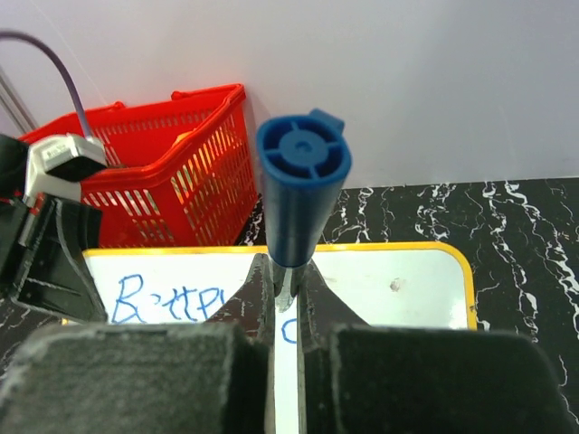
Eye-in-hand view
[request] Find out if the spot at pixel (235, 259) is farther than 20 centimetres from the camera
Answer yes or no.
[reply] yes
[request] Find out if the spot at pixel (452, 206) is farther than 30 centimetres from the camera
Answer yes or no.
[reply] yes
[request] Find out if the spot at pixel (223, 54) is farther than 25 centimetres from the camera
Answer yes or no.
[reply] yes
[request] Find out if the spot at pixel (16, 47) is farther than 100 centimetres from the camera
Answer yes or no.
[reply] no
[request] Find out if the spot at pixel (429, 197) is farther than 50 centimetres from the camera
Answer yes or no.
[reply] yes
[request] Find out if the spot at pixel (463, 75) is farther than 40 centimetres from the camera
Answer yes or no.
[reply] yes
